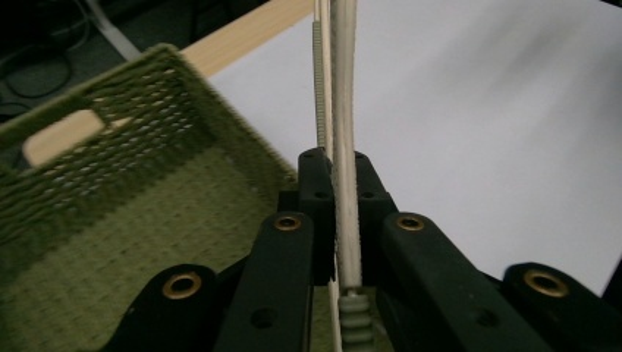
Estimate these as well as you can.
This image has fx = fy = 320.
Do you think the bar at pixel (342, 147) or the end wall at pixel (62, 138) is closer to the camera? the bar
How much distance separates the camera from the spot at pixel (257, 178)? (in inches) 12.5 in
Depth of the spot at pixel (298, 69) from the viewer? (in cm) 44.9 cm
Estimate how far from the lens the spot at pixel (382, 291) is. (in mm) 82 mm
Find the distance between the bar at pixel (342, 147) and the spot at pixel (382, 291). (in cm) 3.9 cm
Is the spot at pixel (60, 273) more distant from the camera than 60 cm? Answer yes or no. no
